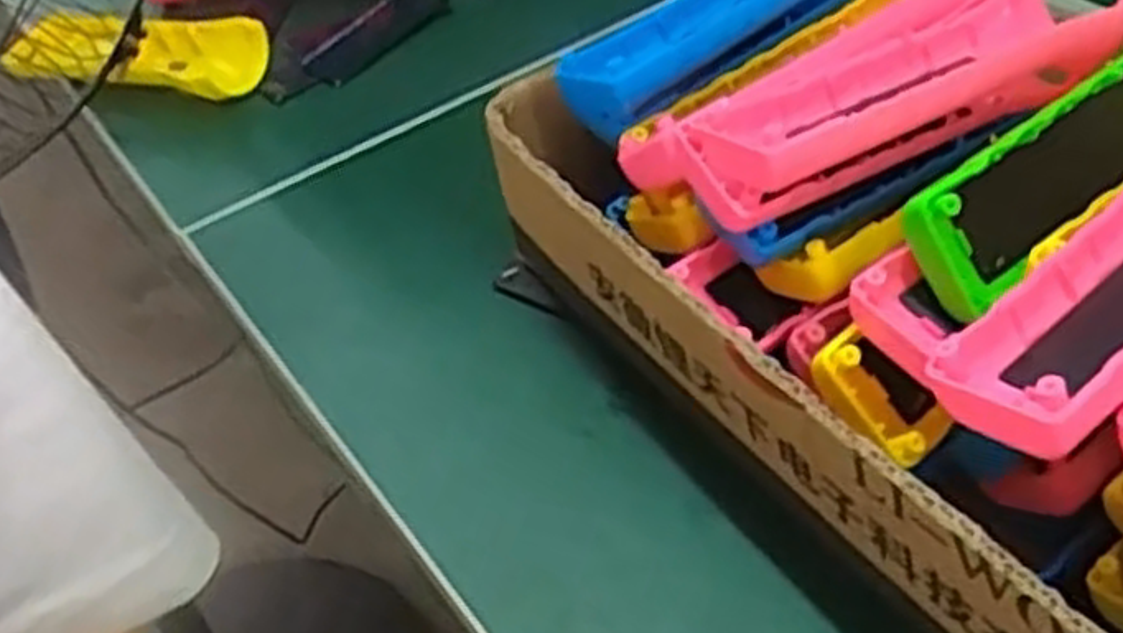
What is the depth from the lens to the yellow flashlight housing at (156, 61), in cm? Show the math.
Edge pixels: (3, 55), (270, 60)
Actual span across the view ~ 14.2 cm
Apparent span = sqrt((270 - 3)**2 + (60 - 55)**2) = 267 px
Focal length ~ 1190 px
Distance = focal length * actual span / apparent span = 1190 * 14.2 / 267 = 63.3 cm
